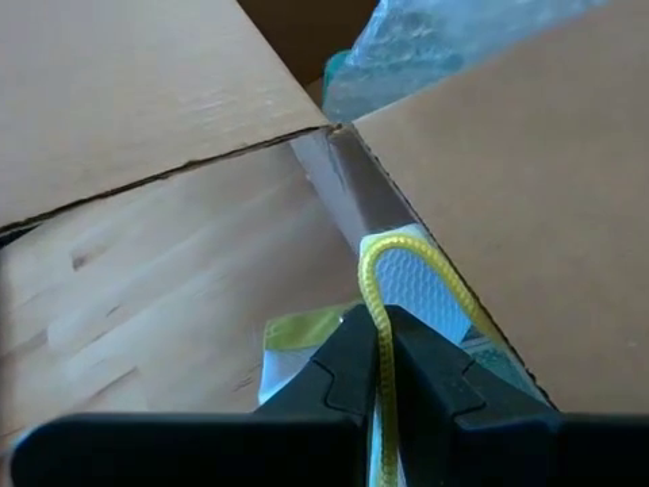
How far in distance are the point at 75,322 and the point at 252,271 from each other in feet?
0.52

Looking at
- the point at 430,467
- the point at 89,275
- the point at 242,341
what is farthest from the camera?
the point at 89,275

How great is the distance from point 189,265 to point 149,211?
0.314ft

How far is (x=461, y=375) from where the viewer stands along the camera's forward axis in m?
0.07

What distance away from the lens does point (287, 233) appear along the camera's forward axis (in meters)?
0.35

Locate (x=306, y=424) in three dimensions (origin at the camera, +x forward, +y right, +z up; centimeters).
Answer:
(3.4, -0.1, -1.4)

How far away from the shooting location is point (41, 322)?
37.3cm

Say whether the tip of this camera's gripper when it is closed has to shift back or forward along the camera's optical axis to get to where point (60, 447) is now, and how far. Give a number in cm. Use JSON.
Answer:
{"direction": "back", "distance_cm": 7.4}

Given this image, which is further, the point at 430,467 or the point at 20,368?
the point at 20,368

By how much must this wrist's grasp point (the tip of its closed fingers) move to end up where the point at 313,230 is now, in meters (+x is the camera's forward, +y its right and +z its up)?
(0.233, -0.021, 0.030)

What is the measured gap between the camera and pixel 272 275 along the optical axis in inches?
12.92

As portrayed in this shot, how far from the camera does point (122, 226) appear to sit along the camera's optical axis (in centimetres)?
42.0

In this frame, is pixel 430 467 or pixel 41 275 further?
pixel 41 275

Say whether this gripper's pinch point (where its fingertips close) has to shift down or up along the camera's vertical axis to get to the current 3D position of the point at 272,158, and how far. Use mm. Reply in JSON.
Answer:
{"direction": "up", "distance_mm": 99}

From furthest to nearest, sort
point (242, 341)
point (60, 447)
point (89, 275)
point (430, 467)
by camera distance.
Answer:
1. point (89, 275)
2. point (242, 341)
3. point (430, 467)
4. point (60, 447)

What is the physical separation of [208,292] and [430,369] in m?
0.29

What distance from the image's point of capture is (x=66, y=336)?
1.165ft

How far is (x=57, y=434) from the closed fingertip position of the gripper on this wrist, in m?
0.08

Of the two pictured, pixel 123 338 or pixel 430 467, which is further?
pixel 123 338

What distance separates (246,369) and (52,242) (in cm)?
28.0

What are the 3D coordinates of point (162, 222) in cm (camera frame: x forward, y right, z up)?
(40.4, -14.8, 1.9)

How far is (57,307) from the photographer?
37.9 centimetres

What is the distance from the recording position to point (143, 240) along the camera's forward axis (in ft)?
1.30

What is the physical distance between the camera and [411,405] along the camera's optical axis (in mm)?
75

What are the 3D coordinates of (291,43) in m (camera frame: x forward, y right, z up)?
(0.347, -0.026, 0.158)

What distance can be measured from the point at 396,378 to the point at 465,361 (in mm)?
16

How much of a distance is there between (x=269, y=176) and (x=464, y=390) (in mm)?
353
